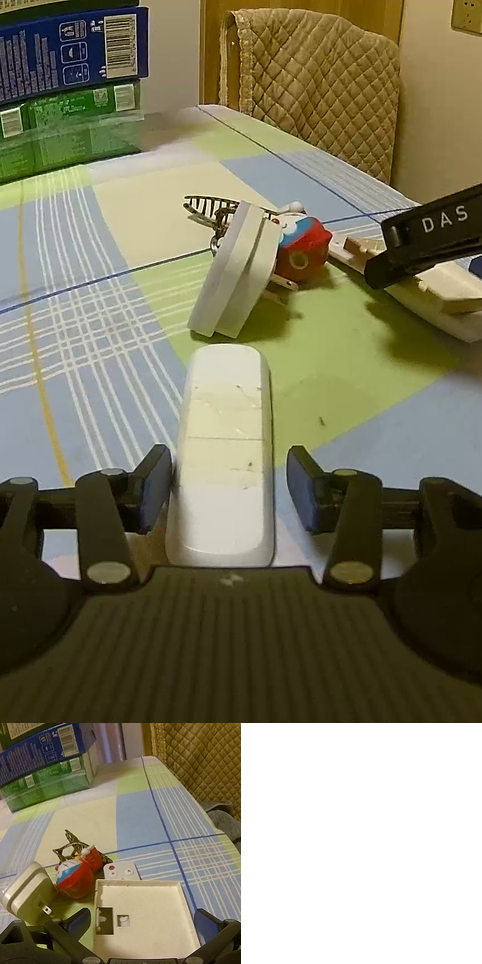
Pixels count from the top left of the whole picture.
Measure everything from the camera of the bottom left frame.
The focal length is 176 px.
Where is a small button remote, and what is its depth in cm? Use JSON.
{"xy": [119, 871], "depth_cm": 20.5}
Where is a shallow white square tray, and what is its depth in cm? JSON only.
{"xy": [143, 906], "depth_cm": 16.4}
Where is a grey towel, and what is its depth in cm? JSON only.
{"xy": [237, 828], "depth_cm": 52.5}
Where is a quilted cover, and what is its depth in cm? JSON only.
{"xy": [209, 753], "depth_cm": 48.9}
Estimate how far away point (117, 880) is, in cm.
18.1
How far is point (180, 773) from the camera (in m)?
0.525
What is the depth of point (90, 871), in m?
0.187
